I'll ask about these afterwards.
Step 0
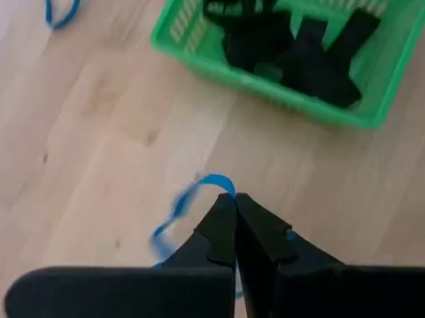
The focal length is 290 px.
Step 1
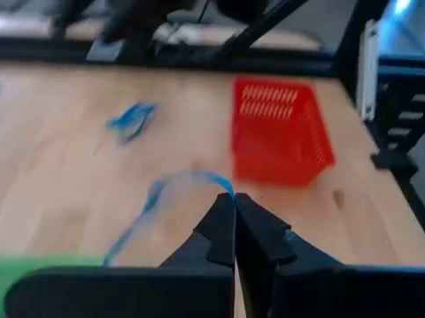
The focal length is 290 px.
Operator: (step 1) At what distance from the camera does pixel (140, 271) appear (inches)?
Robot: 1.4 inches
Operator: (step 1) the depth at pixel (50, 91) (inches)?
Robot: 17.1 inches
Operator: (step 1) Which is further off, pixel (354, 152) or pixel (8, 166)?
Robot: Pixel (354, 152)
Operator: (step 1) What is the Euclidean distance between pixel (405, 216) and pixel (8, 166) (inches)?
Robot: 18.5 inches
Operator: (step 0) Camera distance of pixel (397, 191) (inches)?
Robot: 8.2 inches
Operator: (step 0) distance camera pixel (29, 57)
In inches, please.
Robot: 10.4 inches
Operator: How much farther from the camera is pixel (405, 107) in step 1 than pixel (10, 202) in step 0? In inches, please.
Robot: 12.0 inches
